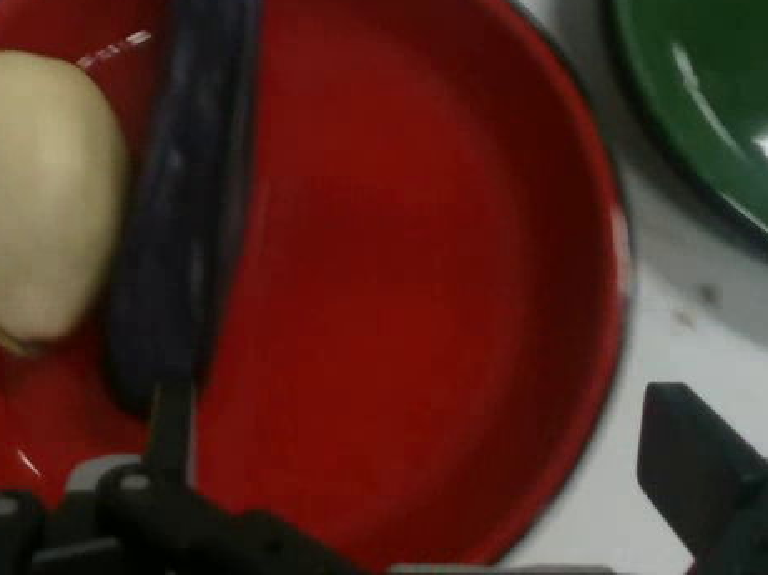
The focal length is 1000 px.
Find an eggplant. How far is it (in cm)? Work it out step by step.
Position in the image: (183, 236)
Edges: (154, 117), (254, 136)
Apparent size = sqrt((254 - 154)^2 + (136 - 117)^2) = 102 px
True size ≈ 3.4 cm
Depth = focal length * true size / apparent size = 1000 * 3.4 / 102 = 33.3 cm
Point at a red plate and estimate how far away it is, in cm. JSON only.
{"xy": [404, 396], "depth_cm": 33.2}
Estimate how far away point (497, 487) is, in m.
0.307
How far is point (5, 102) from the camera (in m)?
0.320
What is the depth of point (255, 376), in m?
0.342
